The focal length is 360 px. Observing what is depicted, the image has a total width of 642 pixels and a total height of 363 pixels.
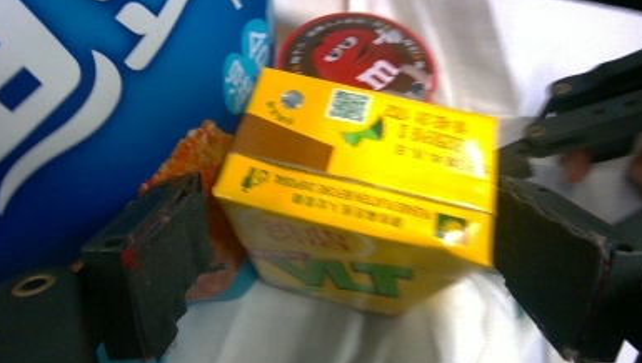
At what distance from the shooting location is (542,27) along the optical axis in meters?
0.26

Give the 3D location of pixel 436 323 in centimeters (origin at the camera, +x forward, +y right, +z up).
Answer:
(12.5, 4.0, -4.9)

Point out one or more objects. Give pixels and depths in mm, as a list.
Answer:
- carton (359, 174): 85 mm
- snack bag (60, 84): 58 mm
- orange packet (195, 159): 96 mm
- can (354, 52): 144 mm

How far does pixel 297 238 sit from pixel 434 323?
0.212 ft

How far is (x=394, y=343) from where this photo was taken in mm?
138

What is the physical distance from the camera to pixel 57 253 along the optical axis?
7.2 centimetres

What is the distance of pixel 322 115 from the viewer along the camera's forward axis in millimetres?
91

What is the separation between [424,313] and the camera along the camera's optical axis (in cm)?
13.4

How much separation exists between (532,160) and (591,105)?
0.122 ft

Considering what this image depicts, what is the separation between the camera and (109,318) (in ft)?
0.20

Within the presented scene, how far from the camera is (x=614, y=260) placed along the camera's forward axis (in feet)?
0.20

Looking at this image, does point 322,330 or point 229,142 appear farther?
point 322,330

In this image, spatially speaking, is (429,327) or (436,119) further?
(429,327)

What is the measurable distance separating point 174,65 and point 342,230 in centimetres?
5.3

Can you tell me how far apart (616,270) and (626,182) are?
0.17 m

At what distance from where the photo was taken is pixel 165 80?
7.9 cm

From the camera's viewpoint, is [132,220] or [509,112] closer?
[132,220]

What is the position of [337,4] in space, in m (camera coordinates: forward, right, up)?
(0.179, 0.008, 0.088)
